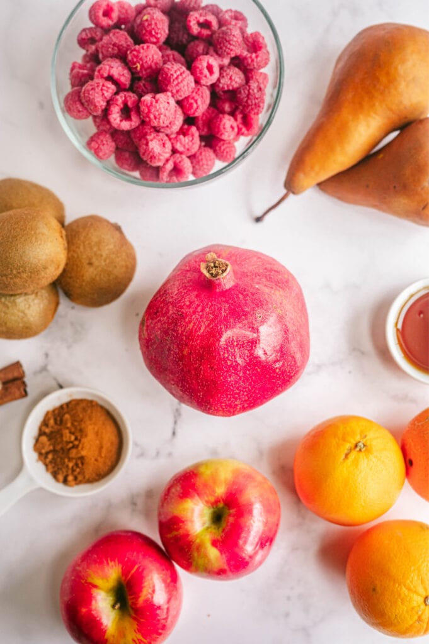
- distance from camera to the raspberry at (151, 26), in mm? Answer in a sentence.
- That's 488 mm.
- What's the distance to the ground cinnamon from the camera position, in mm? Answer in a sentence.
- It's about 536 mm away.
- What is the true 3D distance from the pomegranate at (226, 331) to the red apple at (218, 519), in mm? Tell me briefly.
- Somewhere around 119 mm.
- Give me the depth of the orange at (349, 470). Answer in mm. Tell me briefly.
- Somewhere near 503 mm.
